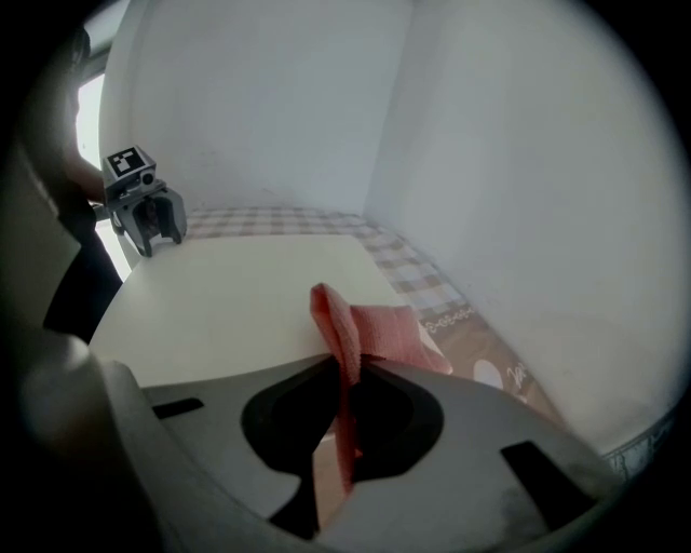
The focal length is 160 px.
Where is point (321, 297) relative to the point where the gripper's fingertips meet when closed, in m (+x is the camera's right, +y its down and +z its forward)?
(-0.011, -0.035, 0.006)

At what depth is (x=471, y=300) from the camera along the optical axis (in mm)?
301

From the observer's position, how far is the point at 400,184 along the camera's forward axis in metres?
0.483

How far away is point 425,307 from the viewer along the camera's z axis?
0.268 meters

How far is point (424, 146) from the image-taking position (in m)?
0.370

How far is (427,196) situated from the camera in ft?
1.307

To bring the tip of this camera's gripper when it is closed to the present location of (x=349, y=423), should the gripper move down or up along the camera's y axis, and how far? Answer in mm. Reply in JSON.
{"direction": "down", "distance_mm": 47}

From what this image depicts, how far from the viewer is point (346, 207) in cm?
66.9

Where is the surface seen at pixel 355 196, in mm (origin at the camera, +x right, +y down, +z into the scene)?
(37, -325, 654)

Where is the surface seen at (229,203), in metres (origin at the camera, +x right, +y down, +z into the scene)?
(-0.420, -0.246, 0.482)

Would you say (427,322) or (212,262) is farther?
(427,322)

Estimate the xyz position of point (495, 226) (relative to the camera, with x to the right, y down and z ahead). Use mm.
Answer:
(297, -93, 254)

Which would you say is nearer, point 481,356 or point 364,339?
point 364,339

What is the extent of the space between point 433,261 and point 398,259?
101mm

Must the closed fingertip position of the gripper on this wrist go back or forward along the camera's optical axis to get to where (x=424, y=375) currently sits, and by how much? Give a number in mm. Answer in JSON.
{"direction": "back", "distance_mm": 38}

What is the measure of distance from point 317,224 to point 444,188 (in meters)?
0.357

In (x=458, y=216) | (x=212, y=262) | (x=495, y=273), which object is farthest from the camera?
(x=458, y=216)

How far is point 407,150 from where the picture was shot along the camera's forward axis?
1.412ft

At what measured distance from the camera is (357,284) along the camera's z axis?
7.56 inches

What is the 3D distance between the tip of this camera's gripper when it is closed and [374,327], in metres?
0.030

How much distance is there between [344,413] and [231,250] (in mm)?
224

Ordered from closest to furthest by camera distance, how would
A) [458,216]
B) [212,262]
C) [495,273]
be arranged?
[212,262] → [495,273] → [458,216]

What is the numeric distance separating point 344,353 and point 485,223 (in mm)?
372

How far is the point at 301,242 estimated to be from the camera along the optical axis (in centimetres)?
23.9

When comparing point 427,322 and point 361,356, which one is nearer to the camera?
point 361,356

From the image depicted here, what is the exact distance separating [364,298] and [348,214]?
476mm

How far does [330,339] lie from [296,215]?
0.474 metres
